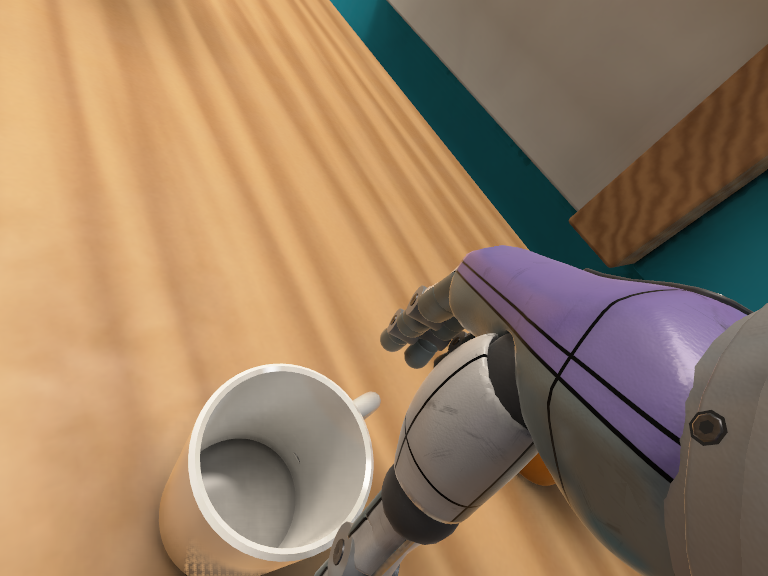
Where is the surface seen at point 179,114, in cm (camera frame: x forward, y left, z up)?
(40.9, 21.1, 17.9)

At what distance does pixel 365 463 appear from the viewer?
0.182 m

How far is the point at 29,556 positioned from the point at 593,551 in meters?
0.389

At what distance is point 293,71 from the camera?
0.615 meters

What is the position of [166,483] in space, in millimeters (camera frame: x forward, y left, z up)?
(204, 112, -100)

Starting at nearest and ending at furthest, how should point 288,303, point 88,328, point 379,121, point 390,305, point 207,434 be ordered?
1. point 207,434
2. point 88,328
3. point 288,303
4. point 390,305
5. point 379,121

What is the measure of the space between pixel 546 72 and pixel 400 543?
1.222 metres

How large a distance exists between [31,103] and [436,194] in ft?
1.535

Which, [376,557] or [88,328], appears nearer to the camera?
[376,557]

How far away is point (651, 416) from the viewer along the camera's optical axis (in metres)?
0.053

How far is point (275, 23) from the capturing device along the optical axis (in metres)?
0.698

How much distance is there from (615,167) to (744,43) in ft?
0.985

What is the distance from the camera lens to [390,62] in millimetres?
1757

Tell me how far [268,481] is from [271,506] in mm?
14

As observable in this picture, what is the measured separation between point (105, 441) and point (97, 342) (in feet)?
0.200

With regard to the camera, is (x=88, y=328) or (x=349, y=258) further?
(x=349, y=258)

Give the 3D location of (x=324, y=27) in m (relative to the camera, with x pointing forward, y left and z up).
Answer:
(0.825, 0.123, 0.541)

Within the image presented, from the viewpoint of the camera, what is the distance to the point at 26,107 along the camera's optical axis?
0.316 meters

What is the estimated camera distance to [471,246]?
1.861ft

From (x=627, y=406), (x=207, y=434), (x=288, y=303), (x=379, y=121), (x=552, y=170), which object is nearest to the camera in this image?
(x=627, y=406)

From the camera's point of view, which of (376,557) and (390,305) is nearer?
(376,557)

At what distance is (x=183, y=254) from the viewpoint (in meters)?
0.308

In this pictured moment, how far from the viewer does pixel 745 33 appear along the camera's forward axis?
30.57 inches
